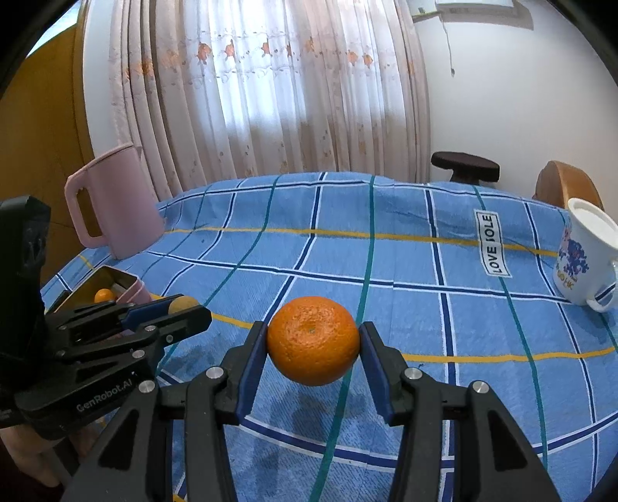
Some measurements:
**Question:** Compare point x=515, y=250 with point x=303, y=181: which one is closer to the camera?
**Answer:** point x=515, y=250

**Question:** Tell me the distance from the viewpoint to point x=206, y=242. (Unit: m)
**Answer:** 0.350 m

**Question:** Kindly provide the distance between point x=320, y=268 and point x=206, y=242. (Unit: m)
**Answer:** 0.204 m

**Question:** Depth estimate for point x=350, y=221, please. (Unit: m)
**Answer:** 0.299 m

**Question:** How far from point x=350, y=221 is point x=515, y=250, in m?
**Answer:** 0.226 m

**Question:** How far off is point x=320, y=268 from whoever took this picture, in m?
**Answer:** 0.255 m

